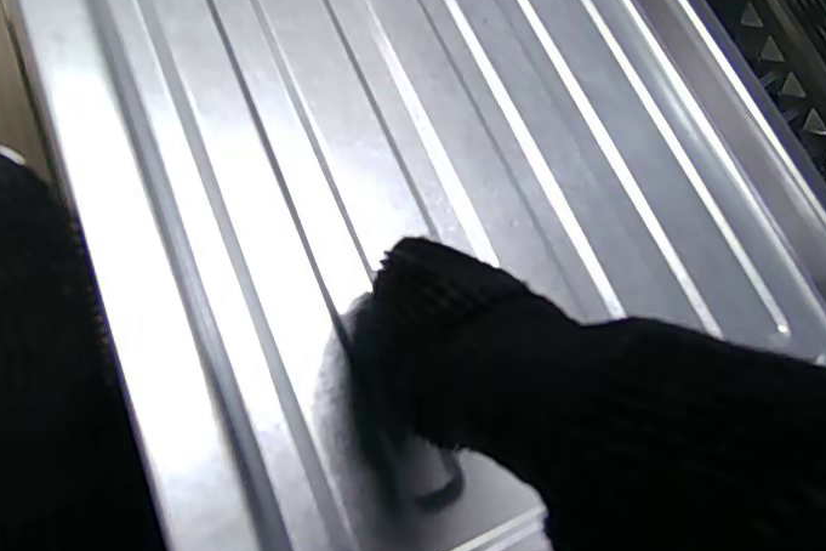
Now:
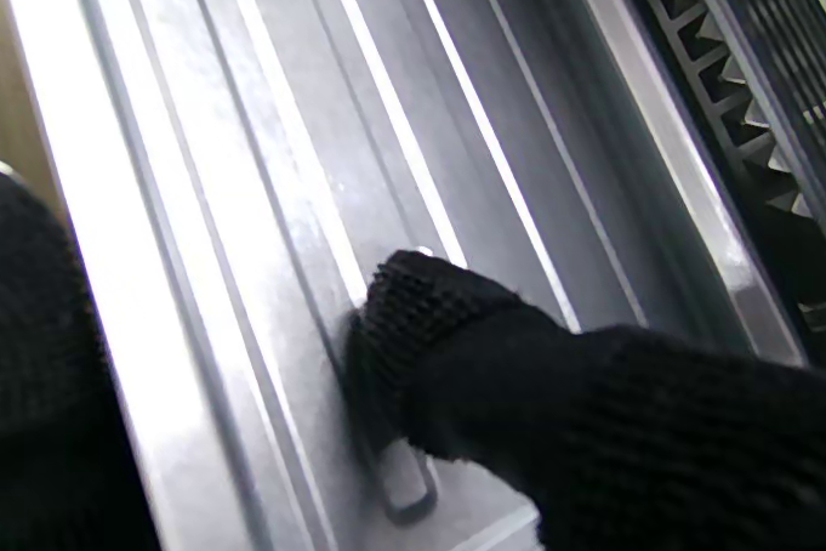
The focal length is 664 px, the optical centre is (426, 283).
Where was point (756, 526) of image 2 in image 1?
on the gripper
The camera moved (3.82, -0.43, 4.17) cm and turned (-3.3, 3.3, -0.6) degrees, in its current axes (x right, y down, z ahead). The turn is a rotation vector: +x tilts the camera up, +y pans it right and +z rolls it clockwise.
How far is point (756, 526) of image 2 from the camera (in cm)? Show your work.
In image 1: it moves with the camera, so can't triangulate
Depth ~ 6.0 cm
